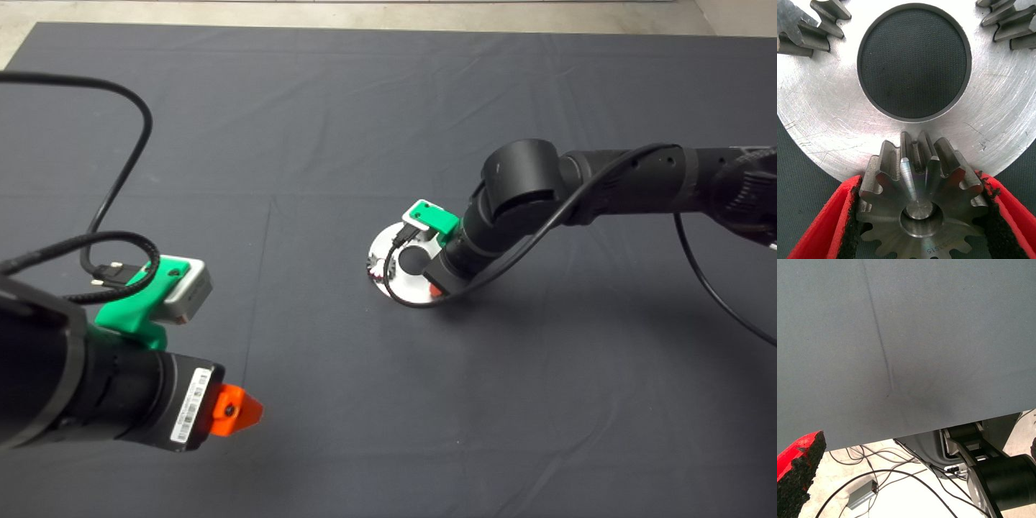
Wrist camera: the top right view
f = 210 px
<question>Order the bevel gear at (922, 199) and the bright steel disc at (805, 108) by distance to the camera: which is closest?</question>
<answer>That's the bevel gear.</answer>
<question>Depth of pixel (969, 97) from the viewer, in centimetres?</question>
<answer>It's roughly 9.6 centimetres from the lens.</answer>
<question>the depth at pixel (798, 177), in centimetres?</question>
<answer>11.2 centimetres from the camera.</answer>
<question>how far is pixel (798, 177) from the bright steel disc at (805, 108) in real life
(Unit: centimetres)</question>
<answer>Around 4.2 centimetres, point to point.</answer>
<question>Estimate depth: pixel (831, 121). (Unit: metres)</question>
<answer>Roughly 0.098 metres.</answer>
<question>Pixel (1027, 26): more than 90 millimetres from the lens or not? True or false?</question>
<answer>False.</answer>
